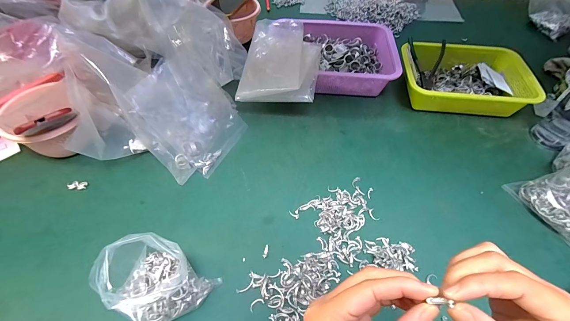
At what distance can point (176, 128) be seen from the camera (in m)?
0.564

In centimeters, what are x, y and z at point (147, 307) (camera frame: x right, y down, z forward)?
(-16.9, 18.0, 34.6)

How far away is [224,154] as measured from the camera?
1.828ft

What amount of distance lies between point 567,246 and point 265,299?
1.597 feet

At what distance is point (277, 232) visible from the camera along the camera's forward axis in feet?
1.507

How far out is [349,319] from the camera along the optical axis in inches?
6.78

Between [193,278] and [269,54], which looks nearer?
[193,278]

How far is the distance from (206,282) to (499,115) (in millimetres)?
693

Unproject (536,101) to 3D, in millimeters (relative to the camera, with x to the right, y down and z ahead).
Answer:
(510, -120, 572)

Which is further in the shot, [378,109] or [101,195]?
[378,109]

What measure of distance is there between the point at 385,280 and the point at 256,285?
272 mm

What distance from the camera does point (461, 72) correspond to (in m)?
0.696

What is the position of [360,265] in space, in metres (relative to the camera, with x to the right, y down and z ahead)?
(0.114, 0.158, 0.426)

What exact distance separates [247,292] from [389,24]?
0.836 metres

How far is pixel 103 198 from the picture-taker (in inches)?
19.44

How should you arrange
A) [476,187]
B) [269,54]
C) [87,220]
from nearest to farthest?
[87,220] → [476,187] → [269,54]

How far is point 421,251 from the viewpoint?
0.440 metres

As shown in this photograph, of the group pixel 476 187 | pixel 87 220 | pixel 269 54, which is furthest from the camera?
pixel 269 54

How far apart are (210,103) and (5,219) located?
15.26 inches

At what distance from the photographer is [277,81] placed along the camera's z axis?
1.787 feet

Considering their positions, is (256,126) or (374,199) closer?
(374,199)

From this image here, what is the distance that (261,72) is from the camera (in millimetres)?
571

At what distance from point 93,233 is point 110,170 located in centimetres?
12.4
